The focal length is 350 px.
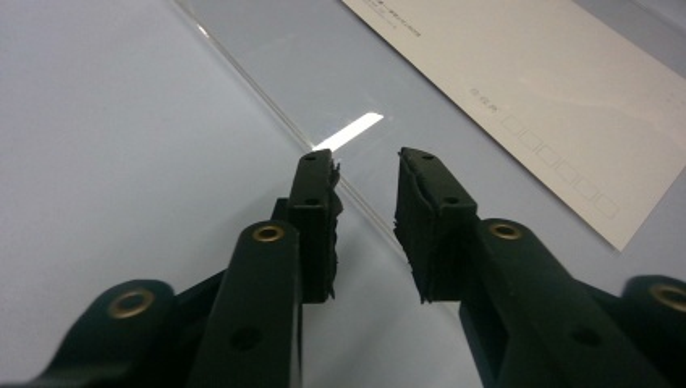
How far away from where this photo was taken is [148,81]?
0.146 metres

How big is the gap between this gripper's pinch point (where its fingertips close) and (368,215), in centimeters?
2.7

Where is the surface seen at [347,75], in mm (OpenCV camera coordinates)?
(2, -56, 164)

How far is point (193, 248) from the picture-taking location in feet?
0.381

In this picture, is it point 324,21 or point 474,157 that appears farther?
point 324,21

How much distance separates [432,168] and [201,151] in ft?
0.289

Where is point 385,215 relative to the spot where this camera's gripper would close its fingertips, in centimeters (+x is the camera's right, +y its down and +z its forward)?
(1.1, 1.3, 2.5)

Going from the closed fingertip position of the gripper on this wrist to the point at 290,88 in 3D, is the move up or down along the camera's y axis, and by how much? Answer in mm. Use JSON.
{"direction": "up", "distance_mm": 42}

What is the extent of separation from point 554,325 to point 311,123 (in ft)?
0.381

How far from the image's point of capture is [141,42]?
15.5 centimetres

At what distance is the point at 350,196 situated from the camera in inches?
5.29

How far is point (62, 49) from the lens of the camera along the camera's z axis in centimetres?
14.7

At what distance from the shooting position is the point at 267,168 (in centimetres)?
13.4

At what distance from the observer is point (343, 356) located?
10.8 centimetres

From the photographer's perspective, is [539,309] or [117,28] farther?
[117,28]

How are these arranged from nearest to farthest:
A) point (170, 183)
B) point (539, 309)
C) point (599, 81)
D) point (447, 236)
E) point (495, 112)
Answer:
point (539, 309)
point (447, 236)
point (170, 183)
point (495, 112)
point (599, 81)

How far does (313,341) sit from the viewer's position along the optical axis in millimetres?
108

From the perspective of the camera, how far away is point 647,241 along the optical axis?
5.75 inches

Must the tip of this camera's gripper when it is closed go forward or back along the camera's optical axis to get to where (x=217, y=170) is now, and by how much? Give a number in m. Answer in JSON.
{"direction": "forward", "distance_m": 0.023}

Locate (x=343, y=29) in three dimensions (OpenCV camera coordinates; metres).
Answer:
(0.000, -0.084, 0.179)

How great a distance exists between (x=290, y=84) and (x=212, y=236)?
0.076 m

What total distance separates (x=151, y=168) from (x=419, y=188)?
97mm

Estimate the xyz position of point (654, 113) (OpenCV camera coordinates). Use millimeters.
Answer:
(166, -43, 186)

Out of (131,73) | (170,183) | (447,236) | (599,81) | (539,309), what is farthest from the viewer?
(599,81)

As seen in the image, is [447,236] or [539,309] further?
[447,236]

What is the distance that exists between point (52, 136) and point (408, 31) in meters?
0.166

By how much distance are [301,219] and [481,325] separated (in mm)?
45
